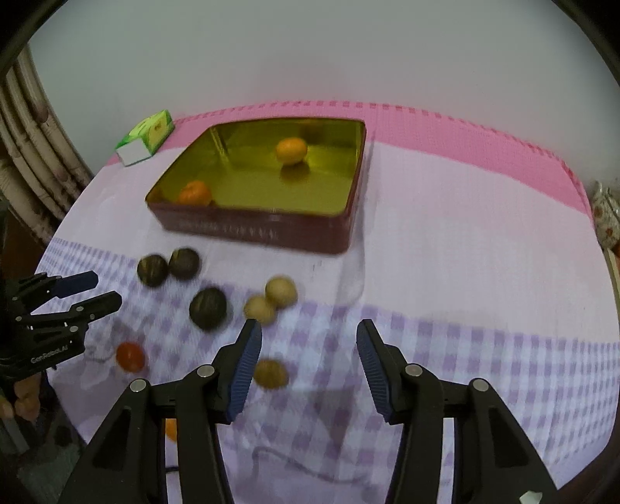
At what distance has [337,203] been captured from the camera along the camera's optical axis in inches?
9.67

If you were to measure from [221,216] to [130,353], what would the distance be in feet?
0.50

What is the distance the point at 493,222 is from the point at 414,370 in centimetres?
23.8

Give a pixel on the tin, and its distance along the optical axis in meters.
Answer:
[252, 233], 0.214 meters

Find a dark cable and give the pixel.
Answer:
(294, 463)

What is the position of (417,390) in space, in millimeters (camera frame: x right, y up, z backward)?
(35, -41, -63)

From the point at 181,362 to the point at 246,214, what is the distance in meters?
0.14

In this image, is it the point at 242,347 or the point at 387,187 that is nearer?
the point at 242,347

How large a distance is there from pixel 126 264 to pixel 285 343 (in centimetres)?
23.2

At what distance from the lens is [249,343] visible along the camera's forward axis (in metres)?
0.10

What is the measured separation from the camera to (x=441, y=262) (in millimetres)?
195

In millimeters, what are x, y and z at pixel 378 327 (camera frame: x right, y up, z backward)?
(52, -47, -165)

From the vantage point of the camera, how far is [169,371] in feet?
0.56

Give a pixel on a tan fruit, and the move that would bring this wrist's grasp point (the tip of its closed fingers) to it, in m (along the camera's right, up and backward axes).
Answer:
(271, 373), offset (-0.026, -0.037, -0.018)

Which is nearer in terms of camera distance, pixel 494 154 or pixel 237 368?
pixel 237 368

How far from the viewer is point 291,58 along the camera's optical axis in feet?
1.08

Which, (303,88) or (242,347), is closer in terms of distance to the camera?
(242,347)

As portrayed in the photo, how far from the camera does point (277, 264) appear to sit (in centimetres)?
21.5

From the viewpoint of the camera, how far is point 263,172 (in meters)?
0.29

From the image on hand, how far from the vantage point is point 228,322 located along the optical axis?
0.19 metres
